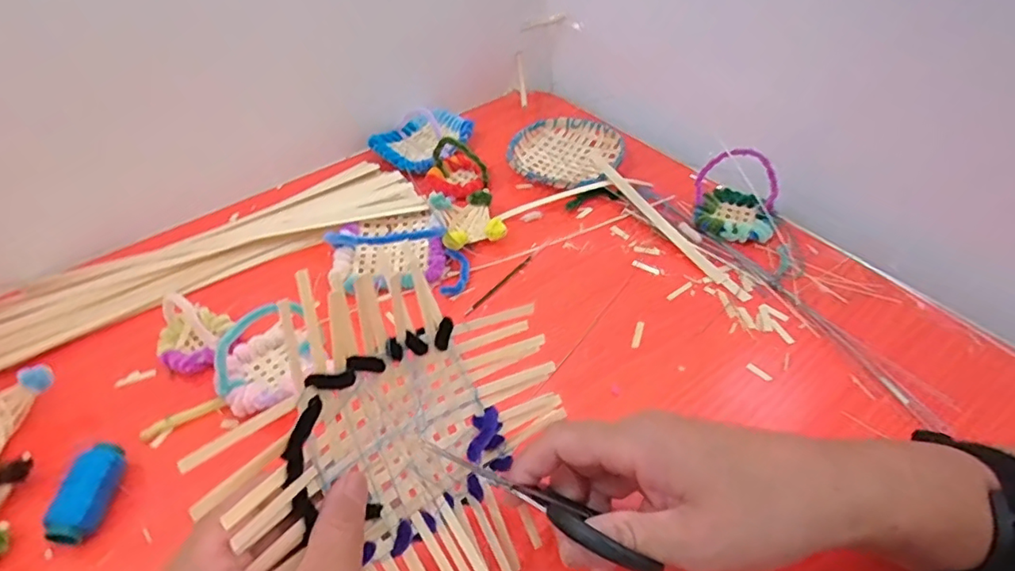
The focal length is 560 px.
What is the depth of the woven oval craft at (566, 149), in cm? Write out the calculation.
Edges: (506, 153), (624, 153)
True span ≈ 11.7 cm
Apparent span = 624 - 506 = 118 px
Distance = focal length · true span / apparent span = 560 · 11.7 / 118 = 55.5 cm
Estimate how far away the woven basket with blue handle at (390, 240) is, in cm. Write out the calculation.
Edges: (333, 270), (459, 252)
True span ≈ 10.4 cm
Apparent span = √((459 - 333)² + (270 - 252)²) = 127 px
Distance = focal length · true span / apparent span = 560 · 10.4 / 127 = 45.9 cm
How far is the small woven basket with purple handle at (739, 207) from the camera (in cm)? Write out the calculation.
Edges: (735, 148), (735, 243)
True span ≈ 7.9 cm
Apparent span = 243 - 148 = 95 px
Distance = focal length · true span / apparent span = 560 · 7.9 / 95 = 46.6 cm
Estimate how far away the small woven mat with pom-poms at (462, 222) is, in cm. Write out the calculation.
Edges: (442, 238), (505, 224)
True span ≈ 5.6 cm
Apparent span = √((505 - 442)² + (238 - 224)²) = 65 px
Distance = focal length · true span / apparent span = 560 · 5.6 / 65 = 48.2 cm
